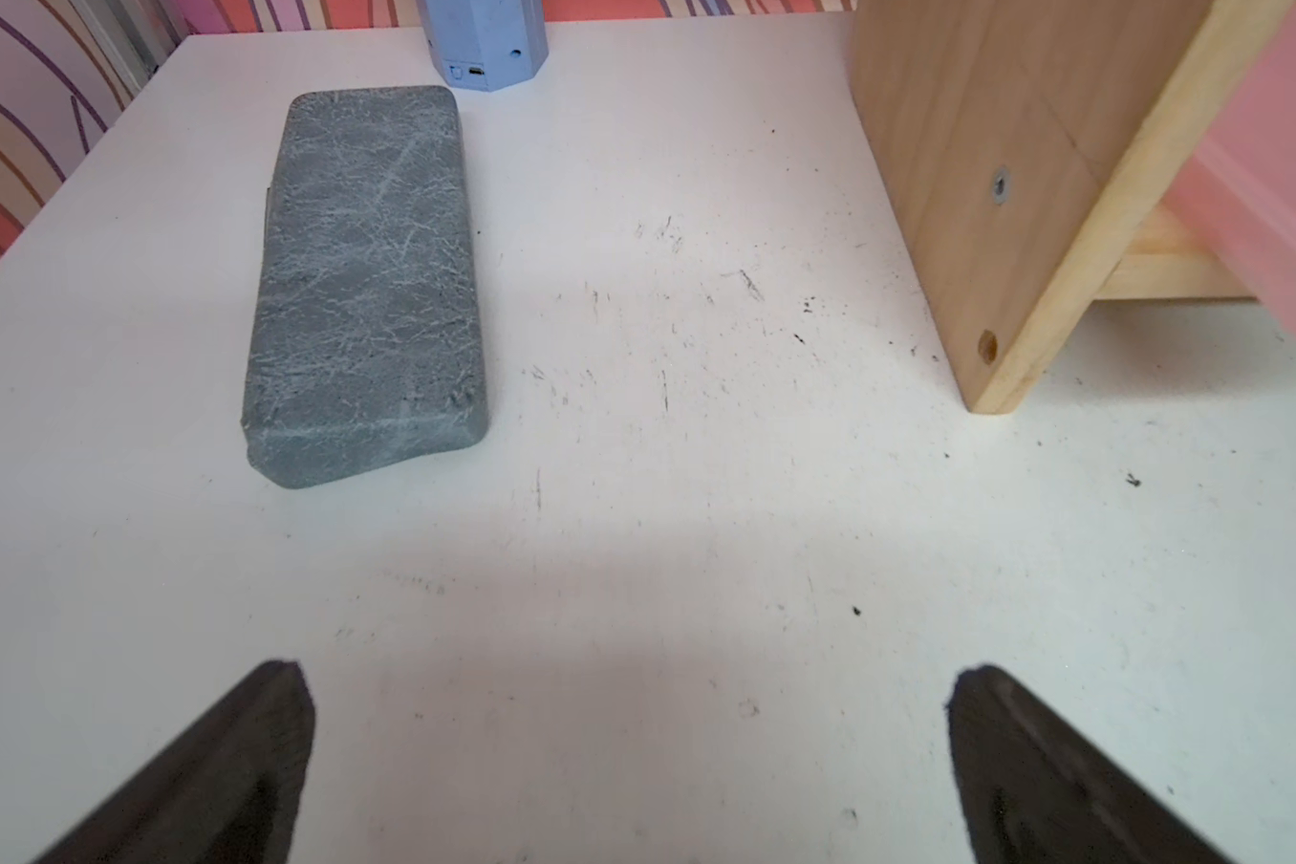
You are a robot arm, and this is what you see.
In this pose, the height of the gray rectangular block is 1.5 inches.
